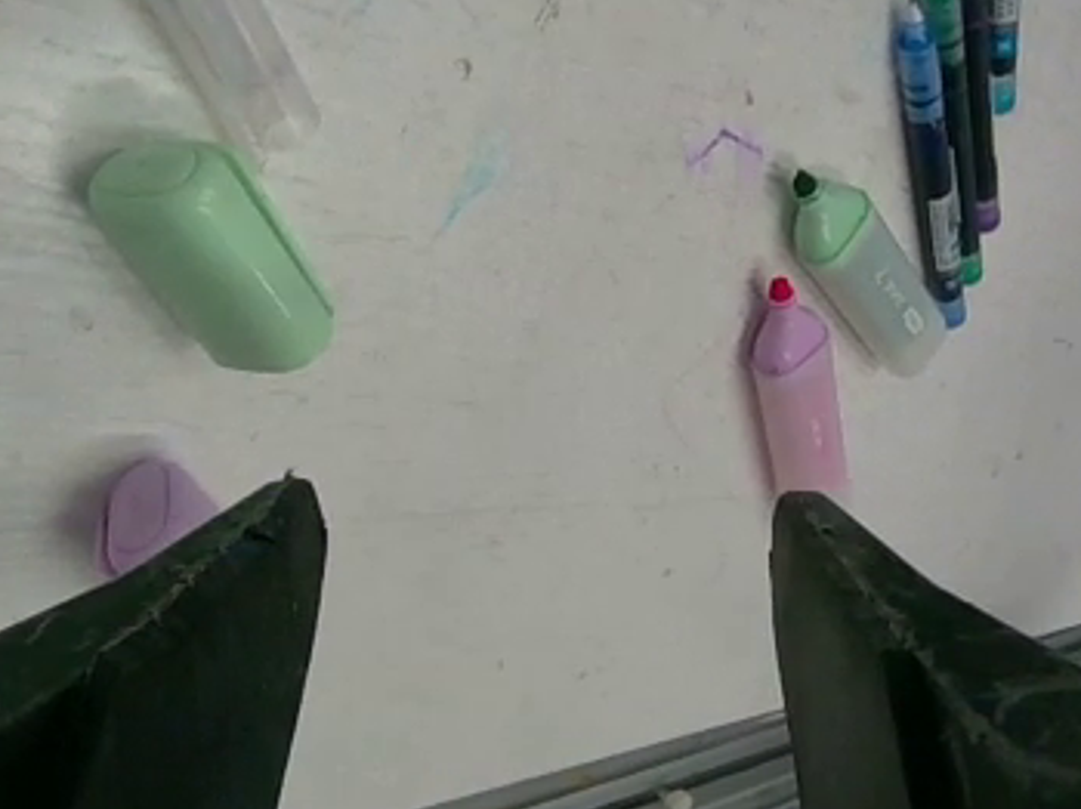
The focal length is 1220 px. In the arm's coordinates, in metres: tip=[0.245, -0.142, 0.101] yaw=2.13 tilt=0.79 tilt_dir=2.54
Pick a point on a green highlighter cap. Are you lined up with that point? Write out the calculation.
Green highlighter cap: pixel (180, 205)
Going straight down, the gripper lands at: (270, 312)
Gap right in the image ≈ -0.011 m
Gap up in the image ≈ 0.021 m
Image right, in the arm's axes = (cos(yaw), sin(yaw)) = (cos(2.13), sin(2.13)) = (-0.531, 0.848)
Image up, in the arm's axes = (-sin(yaw), cos(yaw)) = (-0.848, -0.531)
Move = gap right × image right + gap up × image up = -0.011 × (-0.531, 0.848) + 0.021 × (-0.848, -0.531) = (-0.012, -0.020) m
Target = tip + move = (0.245, -0.142) + (-0.012, -0.020) = (0.233, -0.162) m
Length of the move = √((-0.012)² + (-0.020)²) = 0.023 m
Lined up (within 0.02 m)? 0.023 ≥ 0.02, so no
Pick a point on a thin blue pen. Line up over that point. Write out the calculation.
Thin blue pen: pixel (934, 196)
Going straight down, the gripper lands at: (270, 312)
Gap right in the image ≈ 0.203 m
Gap up in the image ≈ -0.049 m, ignoring height (the point only appears above the landing spot because of the viewpoint)
Image right, in the arm's axes = (cos(yaw), sin(yaw)) = (cos(2.13), sin(2.13)) = (-0.531, 0.848)
Image up, in the arm's axes = (-sin(yaw), cos(yaw)) = (-0.848, -0.531)
Move = gap right × image right + gap up × image up = 0.203 × (-0.531, 0.848) + (-0.049) × (-0.848, -0.531) = (-0.066, 0.198) m
Target = tip + move = (0.245, -0.142) + (-0.066, 0.198) = (0.179, 0.056) m
Length of the move = √((-0.066)² + 0.198²) = 0.209 m
Lined up to begin with (within 0.02 m)? 0.209 ≥ 0.02, so no
